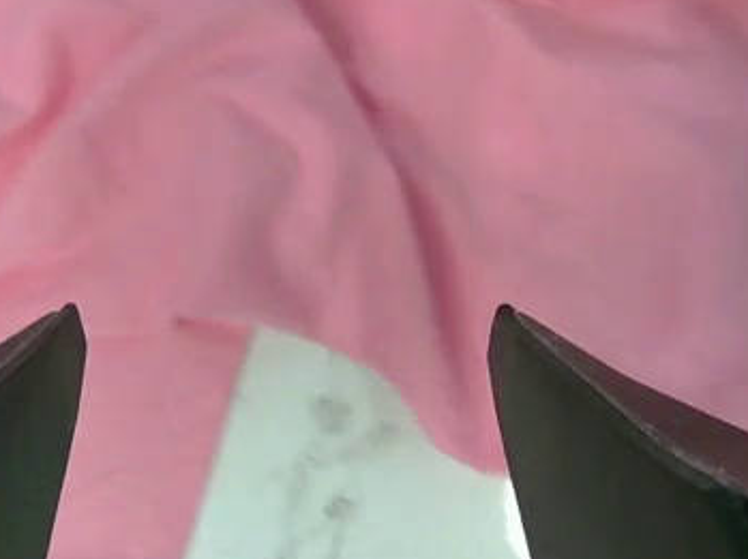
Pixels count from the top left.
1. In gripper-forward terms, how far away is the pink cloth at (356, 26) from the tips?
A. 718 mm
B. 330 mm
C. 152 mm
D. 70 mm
C
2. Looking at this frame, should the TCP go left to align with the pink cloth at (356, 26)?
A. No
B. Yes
A
